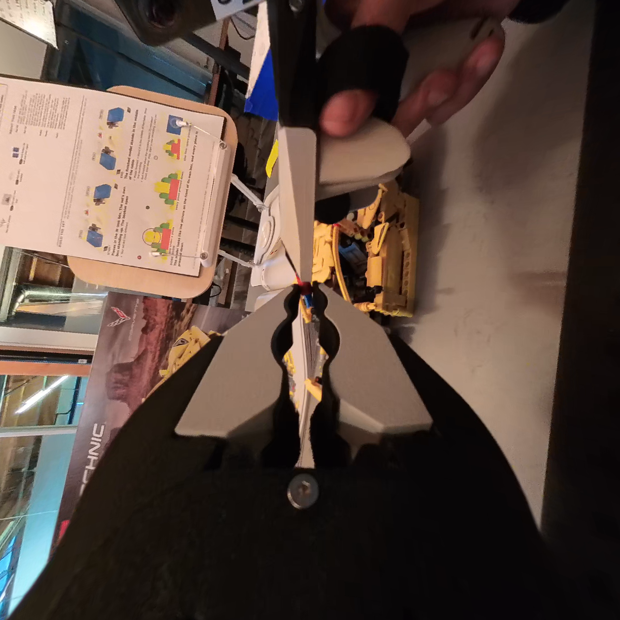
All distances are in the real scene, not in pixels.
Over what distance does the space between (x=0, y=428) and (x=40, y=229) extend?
3.962 metres

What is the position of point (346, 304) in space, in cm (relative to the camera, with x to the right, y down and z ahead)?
(1.6, -0.2, 11.3)

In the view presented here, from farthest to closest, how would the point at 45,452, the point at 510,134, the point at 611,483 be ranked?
1. the point at 45,452
2. the point at 510,134
3. the point at 611,483

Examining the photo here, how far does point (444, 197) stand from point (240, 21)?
459.9 cm

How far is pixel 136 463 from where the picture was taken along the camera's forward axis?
0.189ft

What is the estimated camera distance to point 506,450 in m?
0.144

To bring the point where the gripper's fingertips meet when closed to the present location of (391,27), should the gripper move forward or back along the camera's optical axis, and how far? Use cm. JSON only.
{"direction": "back", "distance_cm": 5.1}

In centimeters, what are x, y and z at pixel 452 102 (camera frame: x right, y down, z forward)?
(7.3, -10.7, 13.4)

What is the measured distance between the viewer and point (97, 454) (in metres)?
0.390

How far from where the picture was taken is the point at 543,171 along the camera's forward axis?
149mm

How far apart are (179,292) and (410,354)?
1.472 ft

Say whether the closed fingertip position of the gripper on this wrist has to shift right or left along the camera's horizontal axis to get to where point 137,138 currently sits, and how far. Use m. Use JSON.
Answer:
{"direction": "left", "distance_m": 0.294}

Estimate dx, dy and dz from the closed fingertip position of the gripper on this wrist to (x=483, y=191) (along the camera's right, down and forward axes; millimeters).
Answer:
(119, -67, 26)

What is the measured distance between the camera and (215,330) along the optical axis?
0.489 metres

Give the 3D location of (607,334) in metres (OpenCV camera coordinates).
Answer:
(0.120, 0.010, 0.105)

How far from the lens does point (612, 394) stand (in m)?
0.101

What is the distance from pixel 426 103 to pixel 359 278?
12.1cm

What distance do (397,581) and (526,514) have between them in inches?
1.20

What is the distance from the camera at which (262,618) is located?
37mm

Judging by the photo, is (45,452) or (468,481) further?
(45,452)

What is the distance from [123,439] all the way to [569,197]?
0.216 metres

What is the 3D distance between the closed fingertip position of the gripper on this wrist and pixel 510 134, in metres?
0.165

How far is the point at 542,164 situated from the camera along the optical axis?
15.0 cm

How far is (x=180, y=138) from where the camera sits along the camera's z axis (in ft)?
1.473

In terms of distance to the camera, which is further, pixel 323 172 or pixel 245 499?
pixel 323 172

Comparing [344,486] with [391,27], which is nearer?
[344,486]

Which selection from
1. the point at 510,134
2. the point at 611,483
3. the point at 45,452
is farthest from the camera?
the point at 45,452
